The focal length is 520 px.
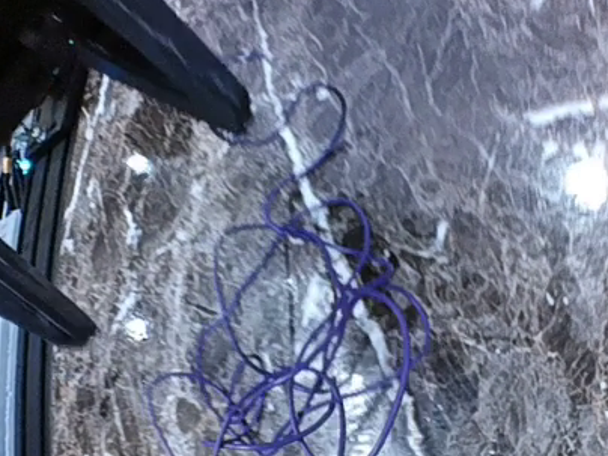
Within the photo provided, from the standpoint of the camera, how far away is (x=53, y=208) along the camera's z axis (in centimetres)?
36.0

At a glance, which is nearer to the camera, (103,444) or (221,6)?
(103,444)

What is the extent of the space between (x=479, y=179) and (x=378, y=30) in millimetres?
95

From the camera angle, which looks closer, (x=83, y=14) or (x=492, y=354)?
(x=83, y=14)

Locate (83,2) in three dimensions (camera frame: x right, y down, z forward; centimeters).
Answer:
(-4.6, -4.8, 9.6)

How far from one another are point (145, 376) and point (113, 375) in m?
0.028

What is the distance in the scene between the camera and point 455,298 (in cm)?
16.6

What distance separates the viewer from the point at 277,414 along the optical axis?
0.190 meters

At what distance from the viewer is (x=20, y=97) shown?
0.133 m

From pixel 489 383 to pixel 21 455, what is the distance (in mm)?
309

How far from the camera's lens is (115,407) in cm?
24.8

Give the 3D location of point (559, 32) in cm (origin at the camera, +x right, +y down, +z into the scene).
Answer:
(9.7, -7.8, 17.4)

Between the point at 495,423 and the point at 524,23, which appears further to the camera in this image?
the point at 524,23

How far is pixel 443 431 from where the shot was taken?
15.2 cm

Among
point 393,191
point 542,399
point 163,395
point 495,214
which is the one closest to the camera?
point 542,399

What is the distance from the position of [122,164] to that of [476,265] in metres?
0.235

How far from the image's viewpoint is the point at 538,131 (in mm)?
168

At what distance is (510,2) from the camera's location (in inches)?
7.52

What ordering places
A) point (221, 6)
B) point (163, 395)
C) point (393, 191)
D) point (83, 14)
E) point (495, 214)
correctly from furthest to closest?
1. point (221, 6)
2. point (163, 395)
3. point (393, 191)
4. point (495, 214)
5. point (83, 14)

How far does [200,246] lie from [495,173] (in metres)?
0.141

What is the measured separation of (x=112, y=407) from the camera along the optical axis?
0.250 metres

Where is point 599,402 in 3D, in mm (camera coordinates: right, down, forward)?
(87, 50, 128)

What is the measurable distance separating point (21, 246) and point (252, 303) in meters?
0.265
